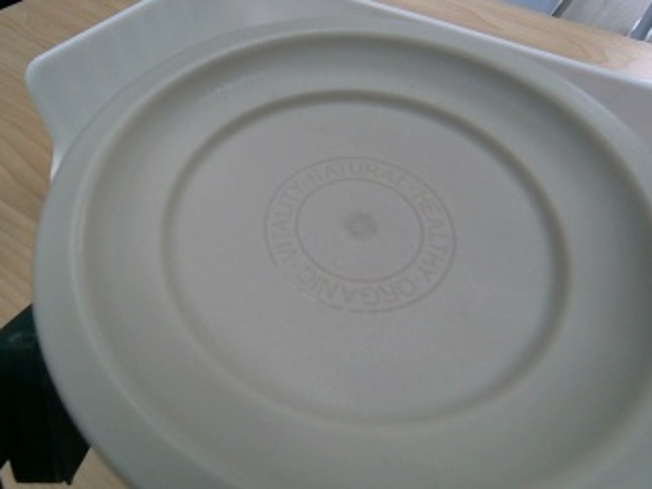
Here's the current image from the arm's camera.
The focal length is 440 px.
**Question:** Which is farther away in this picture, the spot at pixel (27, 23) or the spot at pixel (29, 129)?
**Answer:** spot at pixel (27, 23)

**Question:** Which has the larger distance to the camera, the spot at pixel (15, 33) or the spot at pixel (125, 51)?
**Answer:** spot at pixel (15, 33)

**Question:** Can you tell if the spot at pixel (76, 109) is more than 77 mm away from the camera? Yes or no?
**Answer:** Yes.

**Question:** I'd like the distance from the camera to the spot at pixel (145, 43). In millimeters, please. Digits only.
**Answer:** 203

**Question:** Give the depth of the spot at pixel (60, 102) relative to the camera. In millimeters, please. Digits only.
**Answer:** 177

